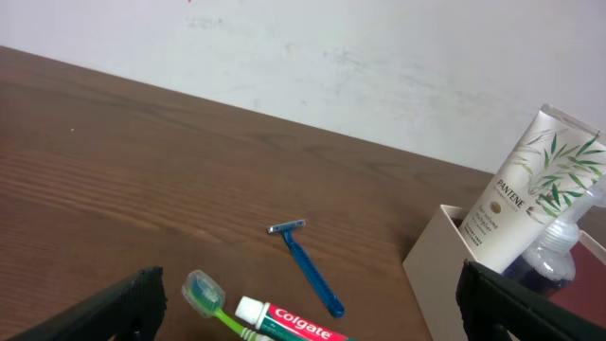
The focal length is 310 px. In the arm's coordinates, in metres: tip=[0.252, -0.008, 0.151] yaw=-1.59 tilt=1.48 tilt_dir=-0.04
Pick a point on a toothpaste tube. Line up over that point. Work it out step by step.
Toothpaste tube: at (275, 321)
Where the gripper would land: below the image
Error right in the image ≈ 0.020 m
Error up in the image ≈ 0.080 m
Image right, in the arm's axes = (cos(yaw), sin(yaw)) = (cos(-1.59), sin(-1.59)) = (-0.019, -1.000)
Image up, in the arm's axes = (-sin(yaw), cos(yaw)) = (1.000, -0.019)
Move = error right × image right + error up × image up = 0.020 × (-0.019, -1.000) + 0.080 × (1.000, -0.019) = (0.080, -0.022) m
Target = tip + move = (0.252, -0.008) + (0.080, -0.022) = (0.332, -0.030) m
Distance to move = √(0.080² + (-0.022)²) = 0.083 m
Already lined up (within 0.02 m)? 0.083 ≥ 0.02, so no
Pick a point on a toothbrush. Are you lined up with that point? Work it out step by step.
Toothbrush: at (203, 293)
Where the gripper would land: below the image
Error right in the image ≈ -0.040 m
Error up in the image ≈ 0.095 m
Image right, in the arm's axes = (cos(yaw), sin(yaw)) = (cos(-1.59), sin(-1.59)) = (-0.019, -1.000)
Image up, in the arm's axes = (-sin(yaw), cos(yaw)) = (1.000, -0.019)
Move = error right × image right + error up × image up = -0.040 × (-0.019, -1.000) + 0.095 × (1.000, -0.019) = (0.096, 0.038) m
Target = tip + move = (0.252, -0.008) + (0.096, 0.038) = (0.348, 0.030) m
Distance to move = √(0.096² + 0.038²) = 0.103 m
Lined up (within 0.02 m)? 0.103 ≥ 0.02, so no
